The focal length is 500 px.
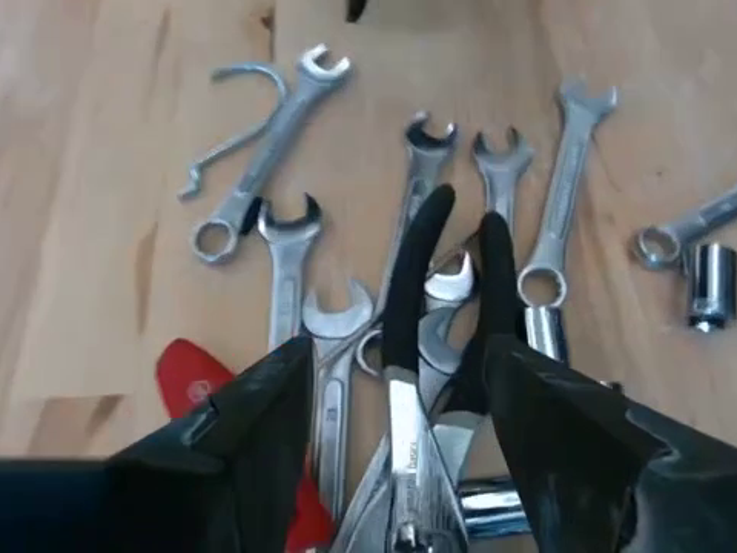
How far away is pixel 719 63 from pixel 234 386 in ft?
0.828

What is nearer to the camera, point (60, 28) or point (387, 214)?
point (387, 214)

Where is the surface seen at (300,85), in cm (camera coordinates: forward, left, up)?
(21.3, 3.0, 8.3)

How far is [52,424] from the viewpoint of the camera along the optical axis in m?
0.159

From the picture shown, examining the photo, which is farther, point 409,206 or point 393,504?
point 409,206

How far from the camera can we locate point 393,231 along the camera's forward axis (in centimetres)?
18.8

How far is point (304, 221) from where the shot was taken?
18.8cm

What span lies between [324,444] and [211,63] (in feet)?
0.573

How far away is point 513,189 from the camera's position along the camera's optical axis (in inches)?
7.59

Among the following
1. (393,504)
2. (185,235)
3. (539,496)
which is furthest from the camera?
(185,235)

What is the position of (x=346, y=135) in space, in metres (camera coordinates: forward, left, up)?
(0.206, 0.009, 0.059)

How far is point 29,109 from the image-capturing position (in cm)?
21.2

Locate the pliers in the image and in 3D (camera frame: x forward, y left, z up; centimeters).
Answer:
(404, 320), at (15.8, -1.1, -1.4)

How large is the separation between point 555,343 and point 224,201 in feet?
0.419

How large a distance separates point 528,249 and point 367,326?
6.7 cm

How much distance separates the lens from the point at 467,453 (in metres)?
0.148

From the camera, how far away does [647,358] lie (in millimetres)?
169

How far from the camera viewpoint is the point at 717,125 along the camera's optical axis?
0.207 m
